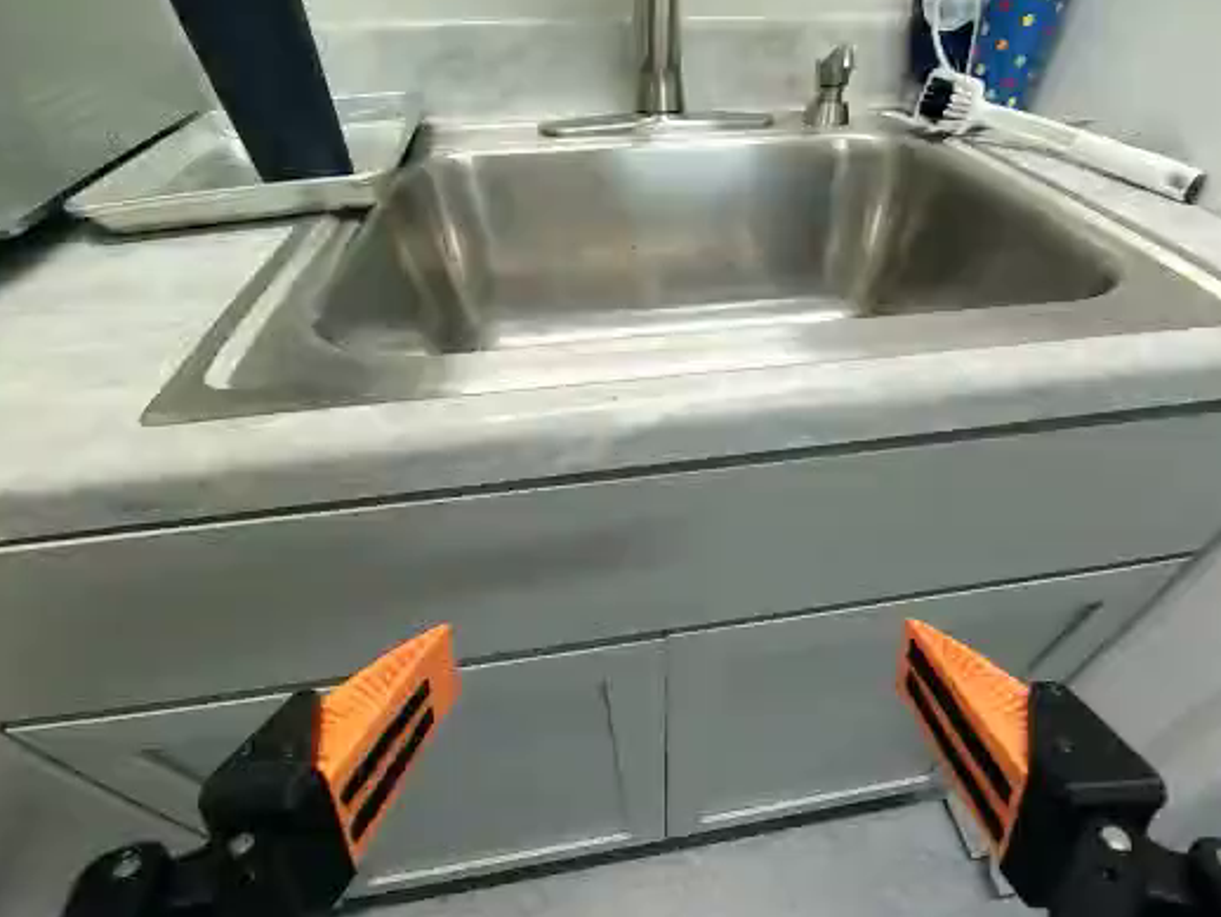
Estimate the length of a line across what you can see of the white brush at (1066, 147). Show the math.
Real span ~ 27.7 cm
Edge pixels: (926, 90), (1194, 200)
Span in pixels = sqrt((1194 - 926)**2 + (200 - 90)**2) = 290 px
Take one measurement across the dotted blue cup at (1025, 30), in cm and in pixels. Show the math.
Real span ~ 7.9 cm
Edge pixels: (981, 20), (1057, 38)
Span in pixels = sqrt((1057 - 981)**2 + (38 - 20)**2) = 78 px
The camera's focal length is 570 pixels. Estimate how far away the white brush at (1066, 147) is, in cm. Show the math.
Distance = focal length * real span / span in pixels = 570 * 27.7 / 290 = 54.4 cm
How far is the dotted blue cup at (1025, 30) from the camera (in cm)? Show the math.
Distance = focal length * real span / span in pixels = 570 * 7.9 / 78 = 57.7 cm
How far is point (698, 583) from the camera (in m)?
0.38
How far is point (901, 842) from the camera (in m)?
0.92
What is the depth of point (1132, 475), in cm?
36.9
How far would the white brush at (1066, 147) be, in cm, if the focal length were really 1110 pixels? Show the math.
Distance = focal length * real span / span in pixels = 1110 * 27.7 / 290 = 106.0 cm
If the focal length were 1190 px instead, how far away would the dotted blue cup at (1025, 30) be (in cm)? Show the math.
Distance = focal length * real span / span in pixels = 1190 * 7.9 / 78 = 120.5 cm
